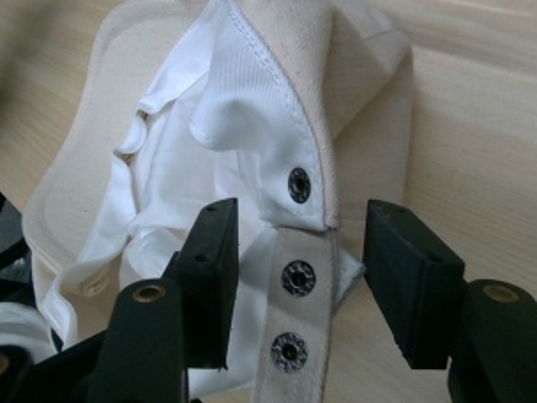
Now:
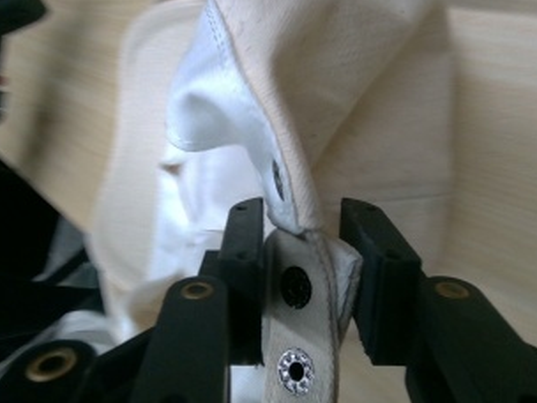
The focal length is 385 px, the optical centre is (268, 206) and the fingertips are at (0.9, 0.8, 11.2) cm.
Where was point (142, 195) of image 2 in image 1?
[91, 180]
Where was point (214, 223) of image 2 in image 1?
[159, 218]
